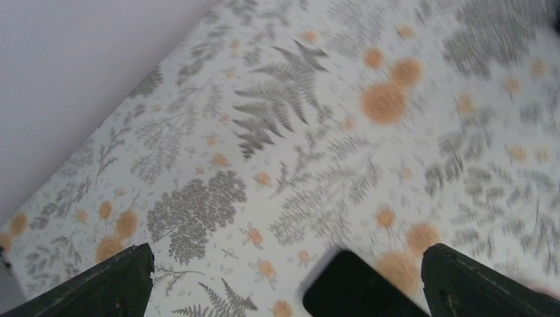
| point (174, 12) depth (from camera) | 0.365 m |
| depth of point (158, 114) | 0.371 m |
| point (339, 223) distance from point (215, 172) | 0.150 m |
| estimated depth of point (306, 102) | 0.325 m |
| camera-to-point (326, 285) distance | 0.274 m |
| deeper of point (339, 223) and point (70, 284) | point (339, 223) |
| camera depth of point (215, 172) | 0.333 m |
